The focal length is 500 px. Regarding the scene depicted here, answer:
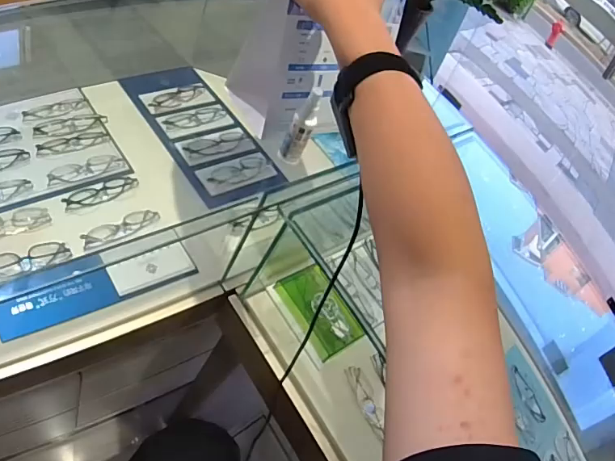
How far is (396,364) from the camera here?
12.58 inches

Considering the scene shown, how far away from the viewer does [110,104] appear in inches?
35.33

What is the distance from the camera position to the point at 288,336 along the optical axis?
758 millimetres

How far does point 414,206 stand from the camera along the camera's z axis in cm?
34.4

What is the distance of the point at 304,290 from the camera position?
2.726 ft

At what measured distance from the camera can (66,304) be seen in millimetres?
637

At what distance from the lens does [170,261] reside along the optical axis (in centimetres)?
75.0

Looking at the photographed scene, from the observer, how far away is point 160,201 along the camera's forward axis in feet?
2.627

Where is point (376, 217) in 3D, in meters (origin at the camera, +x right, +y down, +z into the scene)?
(0.054, -0.010, 0.382)

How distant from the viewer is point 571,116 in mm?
5302

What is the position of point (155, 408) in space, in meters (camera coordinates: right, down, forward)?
(-0.382, 0.482, 1.231)
